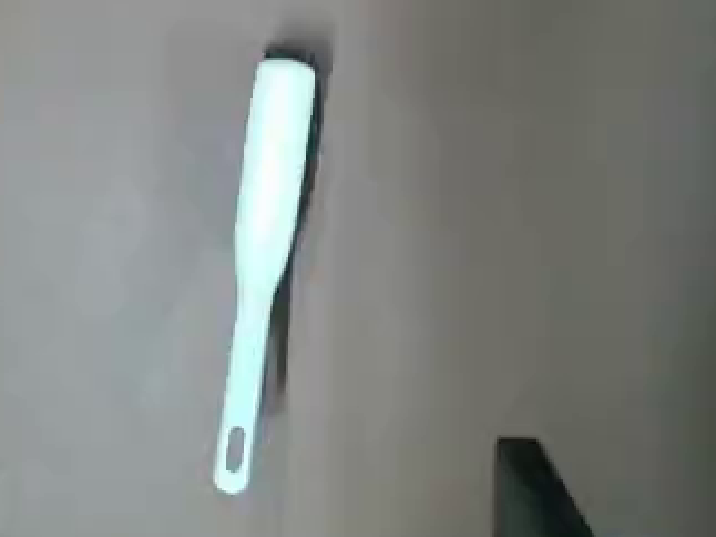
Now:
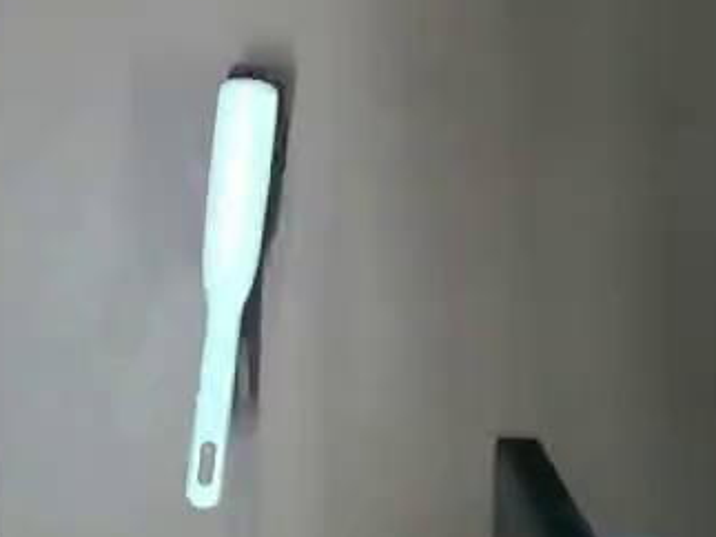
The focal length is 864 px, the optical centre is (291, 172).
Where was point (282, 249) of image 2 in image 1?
[314, 231]
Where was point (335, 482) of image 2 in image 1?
[364, 471]
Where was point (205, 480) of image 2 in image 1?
[232, 466]
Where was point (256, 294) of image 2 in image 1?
[287, 277]
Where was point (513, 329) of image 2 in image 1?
[548, 319]
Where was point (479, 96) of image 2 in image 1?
[520, 80]
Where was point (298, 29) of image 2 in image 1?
[335, 9]
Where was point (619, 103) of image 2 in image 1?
[664, 89]
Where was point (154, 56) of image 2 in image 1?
[186, 34]
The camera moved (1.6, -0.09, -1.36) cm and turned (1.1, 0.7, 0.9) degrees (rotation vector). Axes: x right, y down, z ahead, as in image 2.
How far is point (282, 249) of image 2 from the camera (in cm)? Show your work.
Match in image 1: (314, 231)
Lens distortion: small
With the camera's turn undone = (314, 231) rotated by (-1.1, -0.7, -0.9) degrees = (305, 247)
Disparity in x = 305 - 282 = 23 px
Pixels from centre = 305 - 291 = 14 px
Depth = (focal length · move right - pixels from centre · move ahead) / disparity = (864 · 1.6 - 14 · (-1.36)) / 23 = (1382.4 - (-19.04)) / 23 = 1401.44 / 23 = 60.9 cm
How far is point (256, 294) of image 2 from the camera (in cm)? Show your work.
Match in image 1: (287, 277)
Lens distortion: small
With the camera's turn undone = (287, 277) rotated by (-1.1, -0.7, -0.9) degrees = (278, 294)
Disparity in x = 278 - 256 = 22 px
Pixels from centre = 278 - 291 = -13 px
Depth = (focal length · move right - pixels from centre · move ahead) / disparity = (864 · 1.6 - (-13) · (-1.36)) / 22 = (1382.4 - 17.68) / 22 = 1364.72 / 22 = 62.0 cm
